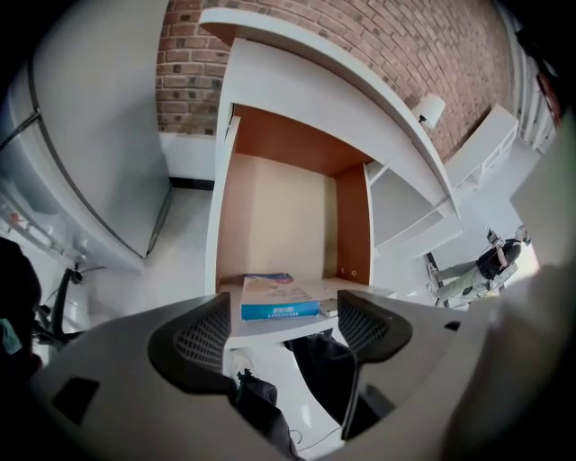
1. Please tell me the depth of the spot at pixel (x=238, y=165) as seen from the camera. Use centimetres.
Approx. 25.4 cm.
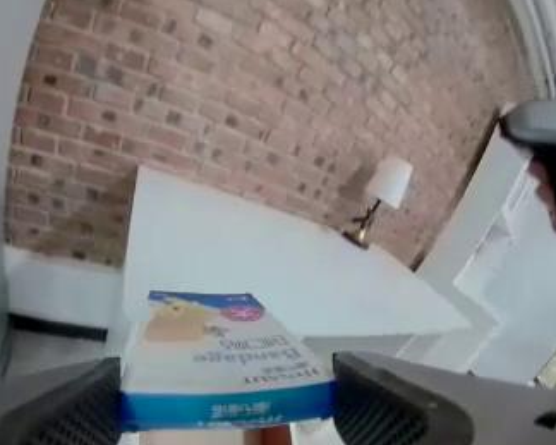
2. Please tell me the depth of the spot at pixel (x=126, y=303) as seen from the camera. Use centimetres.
Approx. 24.2 cm.
